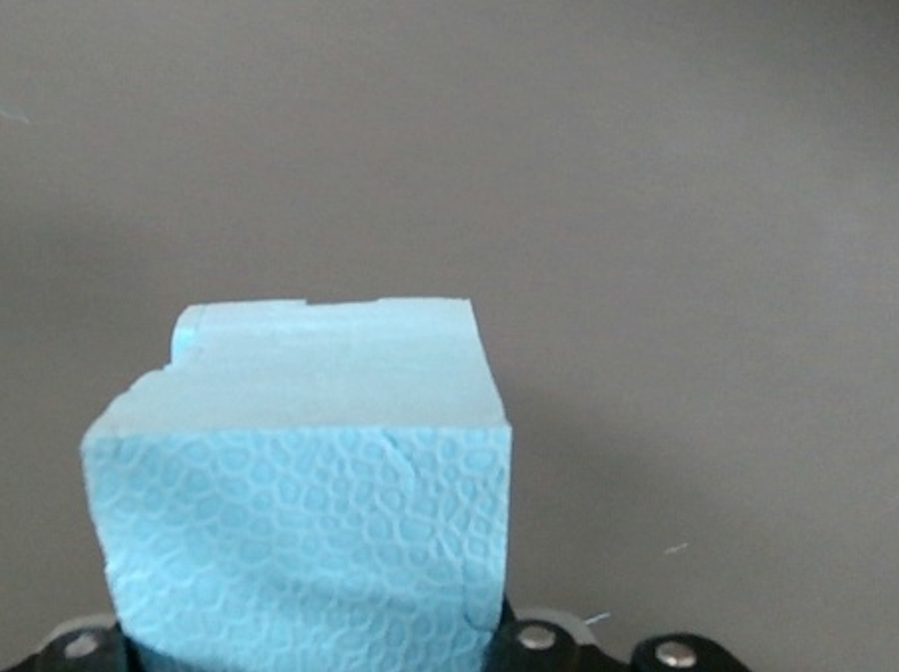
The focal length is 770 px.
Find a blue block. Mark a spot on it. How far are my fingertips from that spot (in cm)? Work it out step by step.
Where the fingertips would meet: at (333, 606), depth: about 16.4 cm
Blue block: at (298, 484), depth: about 10.8 cm
Ahead = object depth - fingertip depth = 10.8 - 16.4 = -5.6 cm
Right of the fingertips: about -0.1 cm
Down from the fingertips: about -3.8 cm
Distance = sqrt(ahead^2 + right^2 + down^2) = sqrt((-5.6)^2 + (-0.1)^2 + (-3.8)^2) = 6.8 cm
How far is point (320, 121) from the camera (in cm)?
38.3
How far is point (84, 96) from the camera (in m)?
0.38
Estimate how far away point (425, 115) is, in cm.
38.3
